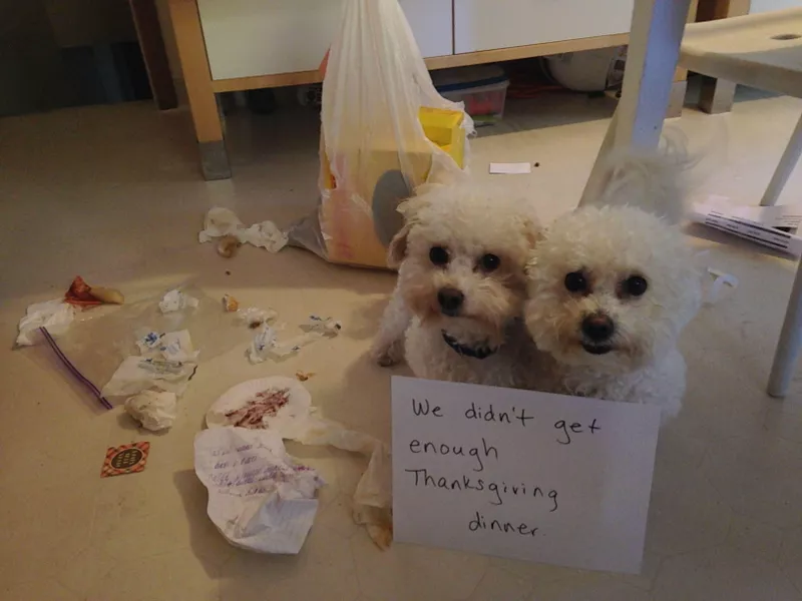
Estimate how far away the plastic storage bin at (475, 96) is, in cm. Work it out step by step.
Opposite edges: (433, 83), (509, 83)
Physical span: about 21.4 cm
Apparent span = 509 - 433 = 76 px
Focal length: about 660 px
Distance from the camera = focal length * physical span / apparent span = 660 * 21.4 / 76 = 185.8 cm
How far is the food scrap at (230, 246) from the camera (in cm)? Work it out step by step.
Opposite edges: (216, 245), (241, 245)
Physical span: about 5.1 cm
Apparent span = 241 - 216 = 25 px
Distance from the camera = focal length * physical span / apparent span = 660 * 5.1 / 25 = 134.6 cm
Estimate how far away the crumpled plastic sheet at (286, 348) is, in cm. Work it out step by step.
Opposite edges: (250, 343), (340, 331)
Physical span: about 14.8 cm
Apparent span = sqrt((340 - 250)^2 + (343 - 331)^2) = 91 px
Distance from the camera = focal length * physical span / apparent span = 660 * 14.8 / 91 = 107.3 cm
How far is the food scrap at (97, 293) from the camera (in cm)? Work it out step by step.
Opposite edges: (70, 284), (122, 303)
Physical span: about 10.1 cm
Apparent span = sqrt((122 - 70)^2 + (303 - 284)^2) = 55 px
Distance from the camera = focal length * physical span / apparent span = 660 * 10.1 / 55 = 121.2 cm
